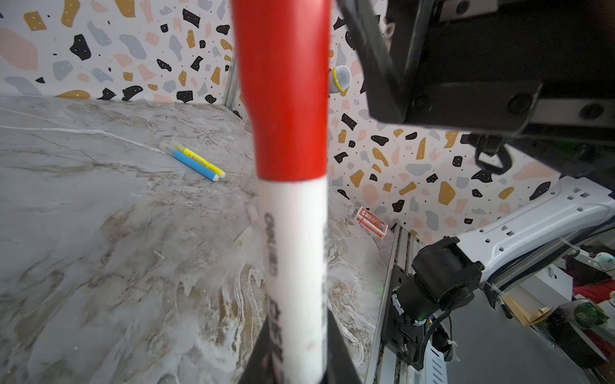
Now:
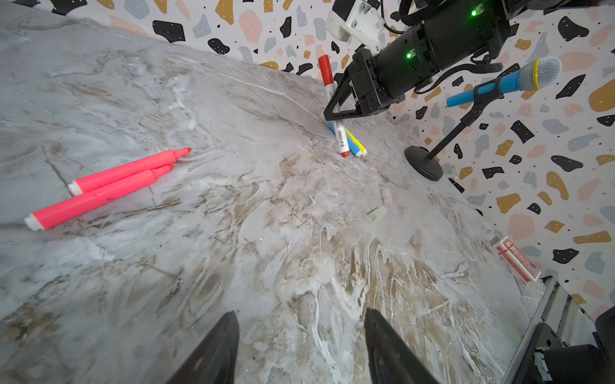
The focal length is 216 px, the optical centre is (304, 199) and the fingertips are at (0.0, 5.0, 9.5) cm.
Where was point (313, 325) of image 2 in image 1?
out of view
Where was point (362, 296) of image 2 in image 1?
[237, 338]
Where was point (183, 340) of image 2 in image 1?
out of view
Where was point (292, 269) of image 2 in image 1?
[135, 361]
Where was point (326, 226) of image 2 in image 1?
[183, 279]
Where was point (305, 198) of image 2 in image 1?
[147, 258]
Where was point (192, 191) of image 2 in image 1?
out of view
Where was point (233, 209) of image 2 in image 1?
[12, 329]
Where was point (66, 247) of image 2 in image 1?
out of view
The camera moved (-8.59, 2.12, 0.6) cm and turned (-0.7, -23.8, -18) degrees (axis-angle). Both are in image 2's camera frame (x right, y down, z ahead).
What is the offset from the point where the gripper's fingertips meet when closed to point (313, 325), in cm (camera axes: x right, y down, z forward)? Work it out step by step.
Same point in image 1: out of view, so can't triangulate
Depth ≈ 22.6 cm
Right of the camera ≈ 0.9 cm
Down from the camera ≈ 12.4 cm
Offset = (right, down, depth) − fingertips = (0.9, 12.4, 22.6) − (0.0, 5.0, 9.5) = (0.9, 7.4, 13.1) cm
Between the fingers? no
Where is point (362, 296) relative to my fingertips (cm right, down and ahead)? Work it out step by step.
Same point in image 1: (237, 338)
Lens distortion: small
With the camera's turn undone = (237, 338) rotated by (0.7, 23.8, 18) degrees = (292, 312)
Disparity in x = 292 − 362 = -70 px
Pixels from centre = 292 − 304 = -12 px
Depth = (focal length × move right − pixels from centre × move ahead) ÷ disparity = (216 × (-8.59) − (-12) × 0.6) ÷ (-70) = (-1855.44 − (-7.2)) ÷ (-70) = -1848.24 ÷ (-70) = 26.4 cm
Right of the camera ≈ 7.1 cm
Down from the camera ≈ 11.1 cm
Offset = (right, down, depth) − fingertips = (7.1, 11.1, 26.4) − (0.0, 5.0, 9.5) = (7.1, 6.1, 16.9) cm
Between the fingers? no
